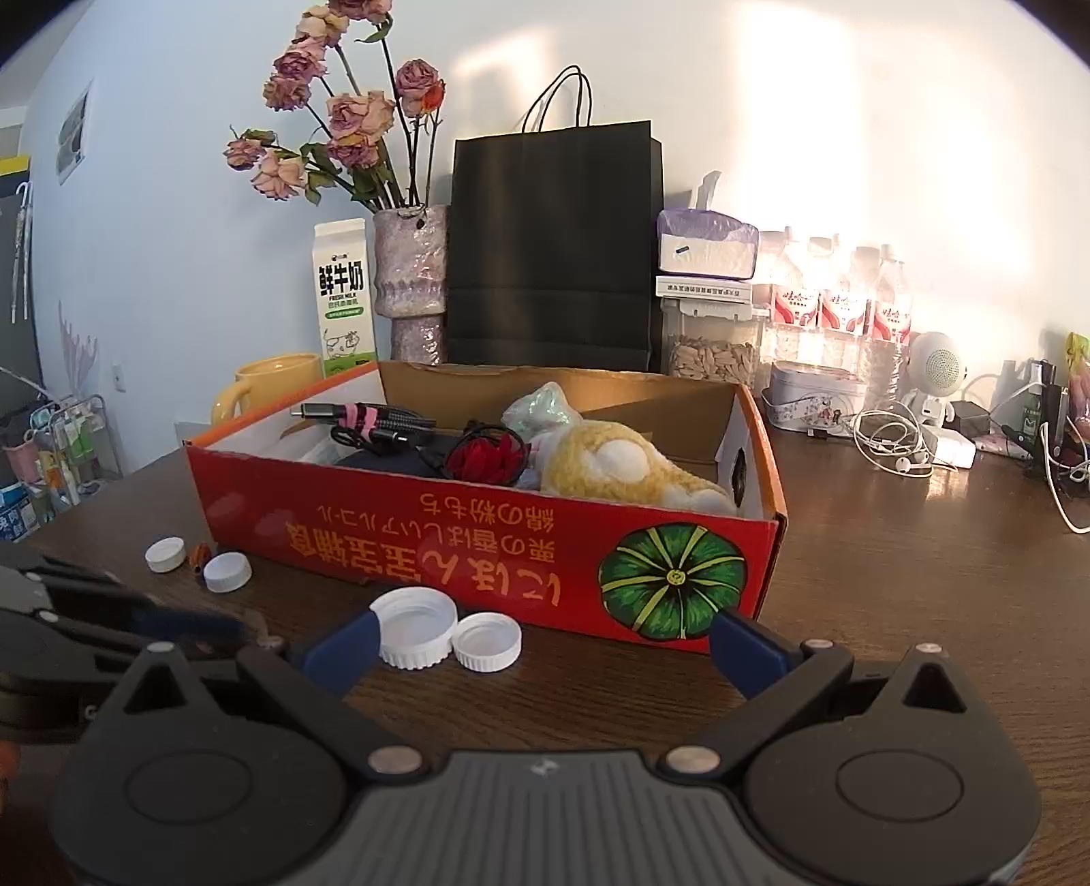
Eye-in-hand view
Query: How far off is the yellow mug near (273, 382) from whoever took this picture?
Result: Around 43.0 centimeters.
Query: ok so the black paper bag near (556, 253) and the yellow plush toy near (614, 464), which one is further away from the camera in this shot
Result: The black paper bag.
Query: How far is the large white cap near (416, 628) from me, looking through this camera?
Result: Around 20.7 centimeters.
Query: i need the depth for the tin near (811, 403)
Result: Around 47.4 centimeters.
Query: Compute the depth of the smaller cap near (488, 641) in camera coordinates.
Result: Around 20.7 centimeters.
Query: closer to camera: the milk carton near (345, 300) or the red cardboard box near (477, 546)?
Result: The red cardboard box.
